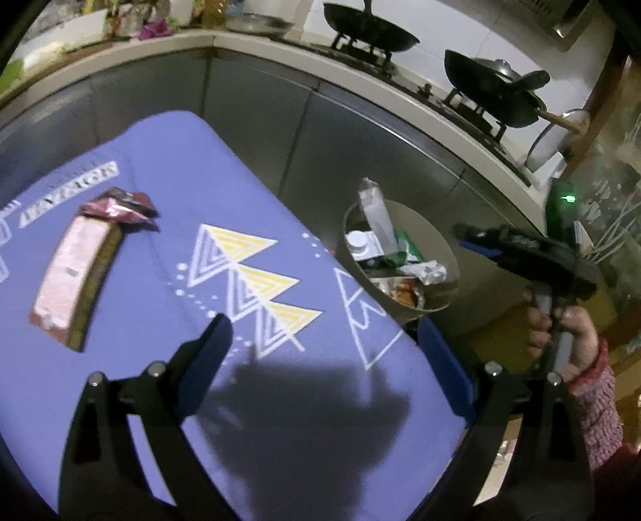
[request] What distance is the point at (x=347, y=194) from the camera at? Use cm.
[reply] 59.9 cm.
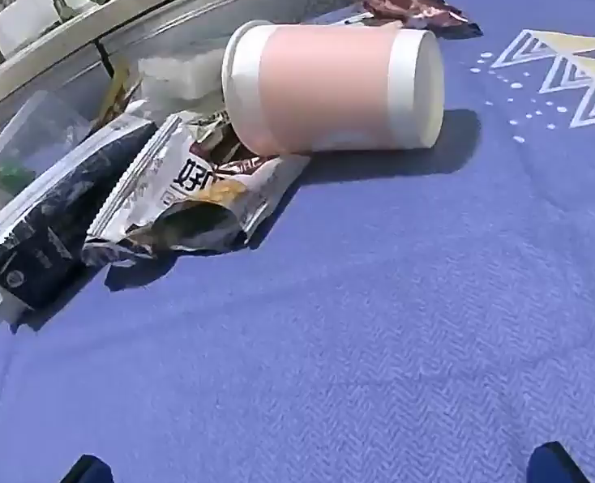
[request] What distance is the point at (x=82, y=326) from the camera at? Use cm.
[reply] 22.4 cm.
